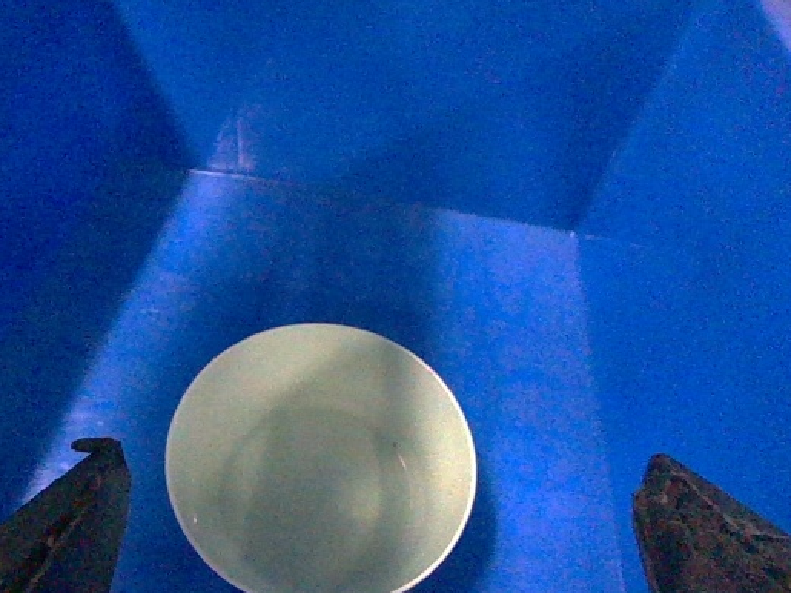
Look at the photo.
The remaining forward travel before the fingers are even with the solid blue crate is 11.7 inches.
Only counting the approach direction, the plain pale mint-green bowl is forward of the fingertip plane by 5.2 inches.
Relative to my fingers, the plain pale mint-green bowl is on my left.
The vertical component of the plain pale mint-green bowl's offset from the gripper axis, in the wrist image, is 4.9 inches down.
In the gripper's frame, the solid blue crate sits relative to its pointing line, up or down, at 0.5 inches up.
